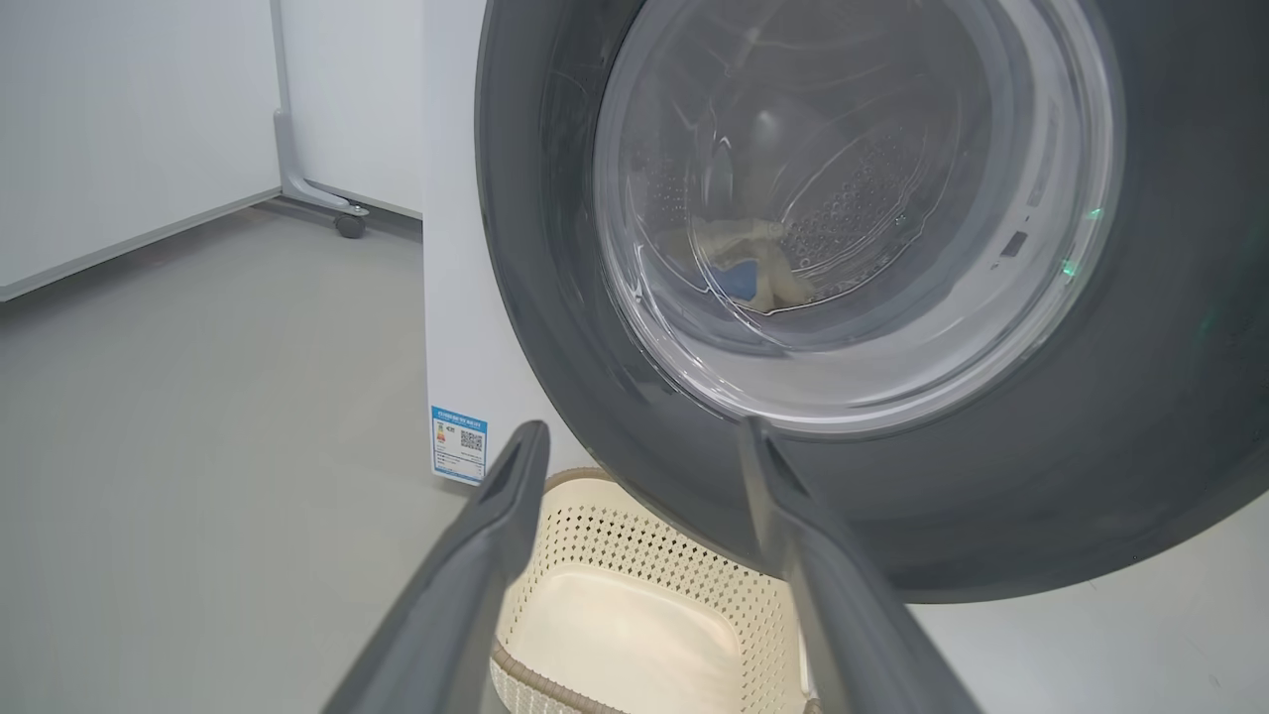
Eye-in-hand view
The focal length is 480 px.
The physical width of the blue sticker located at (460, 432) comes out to 57 mm.
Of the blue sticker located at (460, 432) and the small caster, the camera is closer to the blue sticker.
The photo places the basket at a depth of 517 mm.
